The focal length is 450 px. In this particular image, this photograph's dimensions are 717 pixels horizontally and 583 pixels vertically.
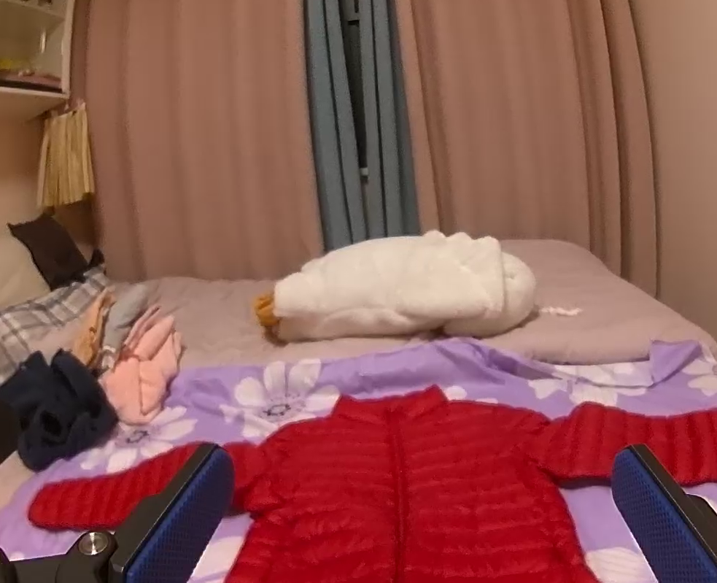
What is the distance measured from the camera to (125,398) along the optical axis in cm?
81.5

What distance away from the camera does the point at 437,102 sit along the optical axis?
1455 millimetres

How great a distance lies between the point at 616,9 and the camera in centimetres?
124.7

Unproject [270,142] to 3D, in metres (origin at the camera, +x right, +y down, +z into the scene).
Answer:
(-0.318, -0.521, 1.514)

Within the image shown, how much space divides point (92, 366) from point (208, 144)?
3.253 ft

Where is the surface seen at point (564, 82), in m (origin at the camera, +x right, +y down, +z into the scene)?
(0.701, -0.764, 1.362)

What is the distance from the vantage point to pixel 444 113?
4.722ft

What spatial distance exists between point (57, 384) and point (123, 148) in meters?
1.156

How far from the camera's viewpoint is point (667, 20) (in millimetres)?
1055

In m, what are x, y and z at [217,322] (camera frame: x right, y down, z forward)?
(-0.384, 0.078, 1.183)

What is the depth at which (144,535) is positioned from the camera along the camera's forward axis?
0.252 ft

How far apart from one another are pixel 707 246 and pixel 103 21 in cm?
246.7

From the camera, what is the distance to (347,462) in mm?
590

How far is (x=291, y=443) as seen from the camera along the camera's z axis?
26.13 inches

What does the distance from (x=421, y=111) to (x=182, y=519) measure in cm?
154.5

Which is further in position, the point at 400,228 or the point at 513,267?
the point at 400,228

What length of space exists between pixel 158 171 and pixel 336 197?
0.713 meters

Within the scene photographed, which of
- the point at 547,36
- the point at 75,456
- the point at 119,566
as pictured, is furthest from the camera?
the point at 547,36

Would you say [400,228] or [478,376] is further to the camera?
[400,228]

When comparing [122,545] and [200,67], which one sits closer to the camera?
[122,545]

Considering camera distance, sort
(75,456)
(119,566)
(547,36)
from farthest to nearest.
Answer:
1. (547,36)
2. (75,456)
3. (119,566)

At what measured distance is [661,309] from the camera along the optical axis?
83.5 cm

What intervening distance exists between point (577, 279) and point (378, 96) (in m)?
0.919
